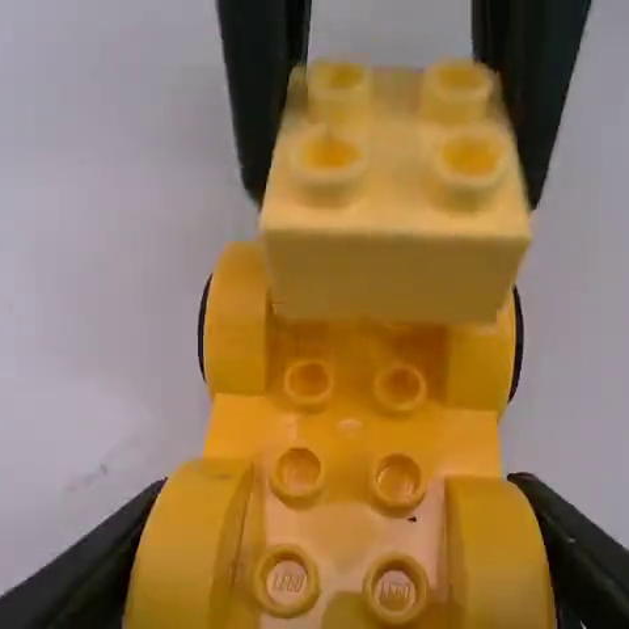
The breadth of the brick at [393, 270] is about 3.2 centimetres.
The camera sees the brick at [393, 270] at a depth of 6.6 centimetres.
